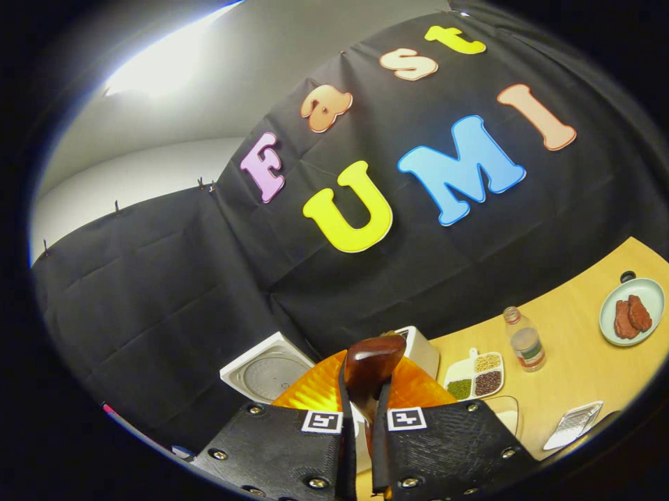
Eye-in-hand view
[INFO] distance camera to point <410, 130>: 0.604 m.
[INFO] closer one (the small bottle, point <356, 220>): The small bottle.
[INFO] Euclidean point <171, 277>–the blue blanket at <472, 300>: Not in frame.
